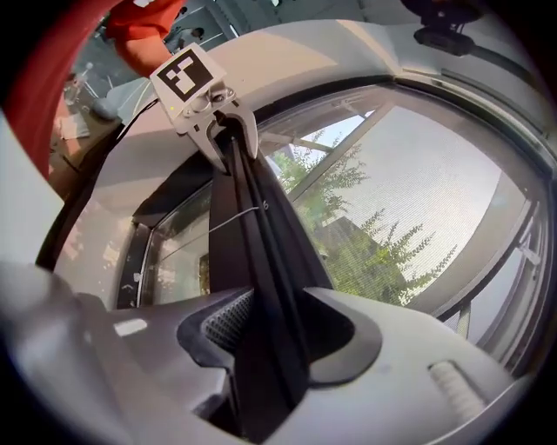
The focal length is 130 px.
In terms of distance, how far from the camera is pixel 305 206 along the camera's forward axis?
601 mm

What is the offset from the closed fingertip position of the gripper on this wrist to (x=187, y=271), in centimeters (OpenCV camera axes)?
(-46.8, 20.5, 49.2)

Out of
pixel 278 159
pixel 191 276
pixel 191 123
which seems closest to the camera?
pixel 191 123

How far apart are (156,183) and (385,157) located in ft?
2.863

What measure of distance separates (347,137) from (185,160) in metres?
0.645

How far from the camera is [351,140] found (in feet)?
1.545

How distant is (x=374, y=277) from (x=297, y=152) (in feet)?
1.735

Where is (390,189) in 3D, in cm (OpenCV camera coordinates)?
(38.1, -11.5, 35.8)

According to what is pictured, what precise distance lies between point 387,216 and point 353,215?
116 millimetres

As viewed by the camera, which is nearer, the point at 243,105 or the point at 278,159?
the point at 243,105

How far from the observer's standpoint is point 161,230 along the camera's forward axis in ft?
1.866

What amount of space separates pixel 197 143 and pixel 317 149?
480 millimetres

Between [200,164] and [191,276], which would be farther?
[191,276]

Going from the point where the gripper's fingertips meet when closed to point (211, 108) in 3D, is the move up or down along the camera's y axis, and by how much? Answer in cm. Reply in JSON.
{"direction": "up", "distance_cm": 22.3}

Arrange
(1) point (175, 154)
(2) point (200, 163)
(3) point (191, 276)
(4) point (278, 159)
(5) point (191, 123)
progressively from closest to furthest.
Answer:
(5) point (191, 123)
(1) point (175, 154)
(2) point (200, 163)
(4) point (278, 159)
(3) point (191, 276)

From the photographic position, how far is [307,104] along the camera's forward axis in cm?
34.0

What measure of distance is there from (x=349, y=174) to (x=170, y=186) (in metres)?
0.719

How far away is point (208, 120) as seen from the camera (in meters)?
0.155

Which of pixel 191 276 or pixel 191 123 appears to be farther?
pixel 191 276

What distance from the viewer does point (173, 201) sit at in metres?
0.488

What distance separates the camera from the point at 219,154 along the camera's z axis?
0.191 metres

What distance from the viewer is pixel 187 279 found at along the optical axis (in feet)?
1.935

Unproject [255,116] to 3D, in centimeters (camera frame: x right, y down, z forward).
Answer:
(-7.0, -34.5, 35.3)

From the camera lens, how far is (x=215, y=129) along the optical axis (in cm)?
35.1

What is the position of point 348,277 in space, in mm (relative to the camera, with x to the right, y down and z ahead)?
(240, 184, 394)

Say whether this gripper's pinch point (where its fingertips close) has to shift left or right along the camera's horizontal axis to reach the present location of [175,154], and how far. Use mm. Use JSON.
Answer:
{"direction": "left", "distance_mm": 331}

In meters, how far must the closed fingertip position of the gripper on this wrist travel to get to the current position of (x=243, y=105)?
0.247
